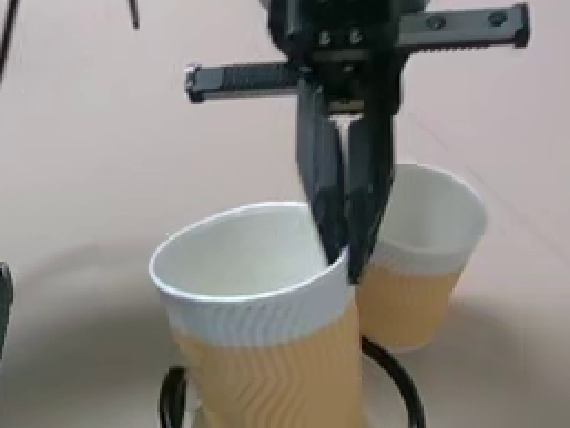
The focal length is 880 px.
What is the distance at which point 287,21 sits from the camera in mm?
306

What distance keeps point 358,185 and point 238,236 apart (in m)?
0.05

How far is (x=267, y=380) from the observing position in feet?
0.88

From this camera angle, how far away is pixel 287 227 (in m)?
0.31

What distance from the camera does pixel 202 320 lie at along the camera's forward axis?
0.851 feet

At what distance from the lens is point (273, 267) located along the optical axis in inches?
12.29

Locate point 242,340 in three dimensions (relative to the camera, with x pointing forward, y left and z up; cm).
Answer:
(26.0, 1.3, -3.8)

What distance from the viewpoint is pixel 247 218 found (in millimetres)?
310

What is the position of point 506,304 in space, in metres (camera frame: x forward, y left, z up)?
(0.513, -0.127, -0.052)

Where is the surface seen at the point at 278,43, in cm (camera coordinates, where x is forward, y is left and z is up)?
(31.3, 0.3, 6.1)

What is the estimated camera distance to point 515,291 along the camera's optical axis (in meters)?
0.52

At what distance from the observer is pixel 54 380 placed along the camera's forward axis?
433mm

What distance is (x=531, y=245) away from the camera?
0.56 metres

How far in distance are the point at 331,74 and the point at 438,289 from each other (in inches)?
6.93
